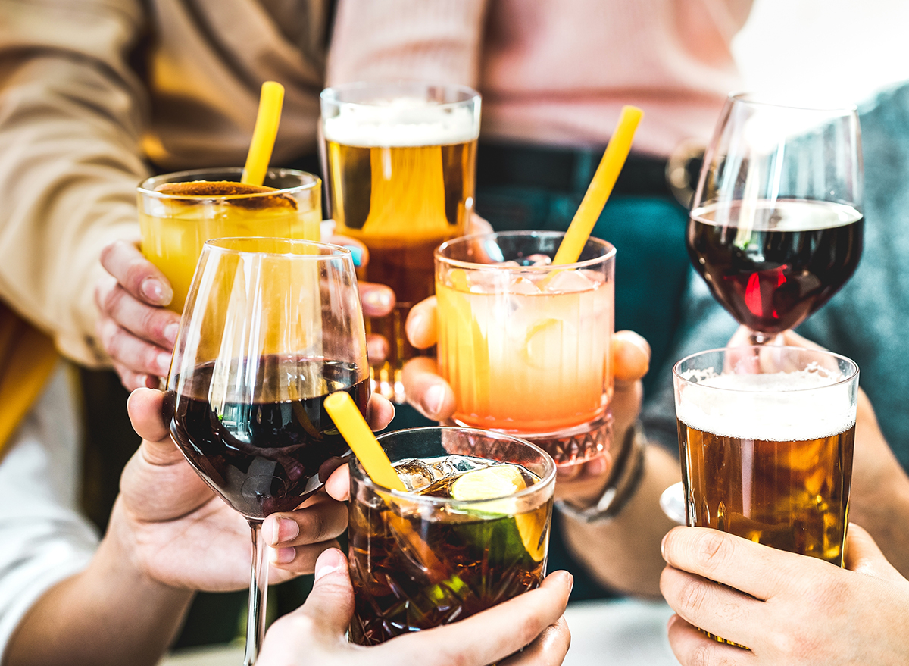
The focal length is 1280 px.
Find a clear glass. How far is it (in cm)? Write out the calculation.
Position in the image: (401, 189)
Edges: (395, 401), (401, 82)
Size in pixels = √((401 − 395)² + (401 − 82)²) = 319 px
Physical size ≈ 15.9 cm
Depth = focal length × physical size / size in pixels = 1280 × 15.9 / 319 = 63.8 cm
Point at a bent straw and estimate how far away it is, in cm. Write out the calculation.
Position in the image: (600, 186)
Edges: (563, 263), (636, 108)
Size in pixels = √((636 − 563)² + (263 − 108)²) = 171 px
Physical size ≈ 7.6 cm
Depth = focal length × physical size / size in pixels = 1280 × 7.6 / 171 = 56.9 cm
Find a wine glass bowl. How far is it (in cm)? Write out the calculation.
Position in the image: (778, 211)
Edges: (758, 342), (792, 107)
Size in pixels = √((792 − 758)² + (342 − 107)²) = 237 px
Physical size ≈ 11.2 cm
Depth = focal length × physical size / size in pixels = 1280 × 11.2 / 237 = 60.5 cm
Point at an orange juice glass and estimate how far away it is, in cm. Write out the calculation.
Position in the image: (528, 339)
Edges: (488, 235), (576, 461)
Size in pixels = √((576 − 488)² + (461 − 235)²) = 243 px
Physical size ≈ 10.9 cm
Depth = focal length × physical size / size in pixels = 1280 × 10.9 / 243 = 57.4 cm
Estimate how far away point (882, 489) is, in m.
0.706
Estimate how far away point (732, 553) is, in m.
0.488
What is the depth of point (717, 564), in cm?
49.0
